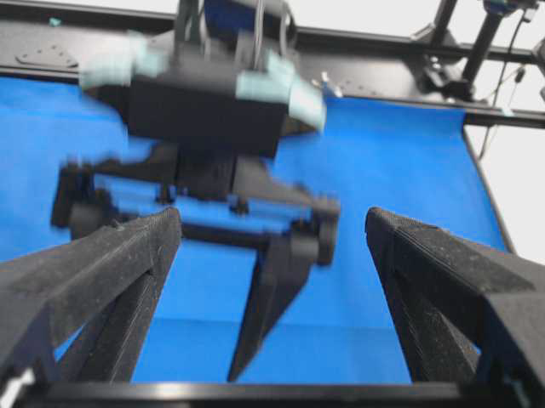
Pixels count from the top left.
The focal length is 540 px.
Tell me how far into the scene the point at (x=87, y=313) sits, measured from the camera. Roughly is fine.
10 cm

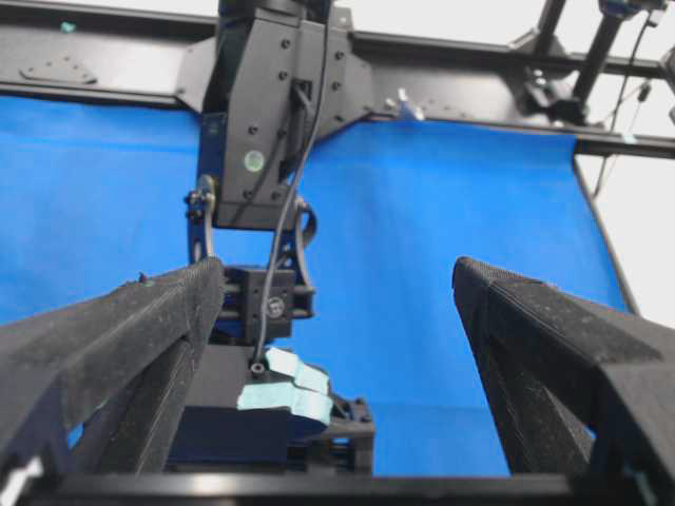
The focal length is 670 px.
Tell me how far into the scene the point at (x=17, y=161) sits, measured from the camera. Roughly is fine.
60 cm

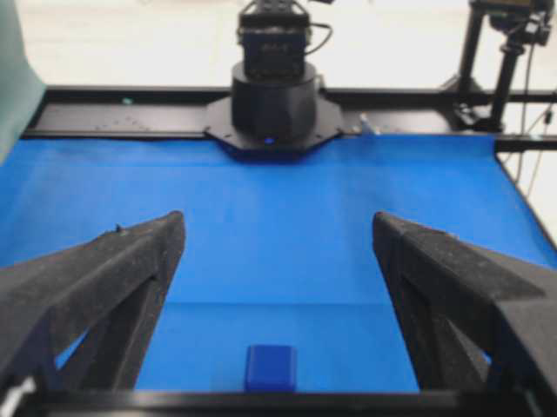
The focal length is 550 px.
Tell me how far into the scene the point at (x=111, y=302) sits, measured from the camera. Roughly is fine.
11 cm

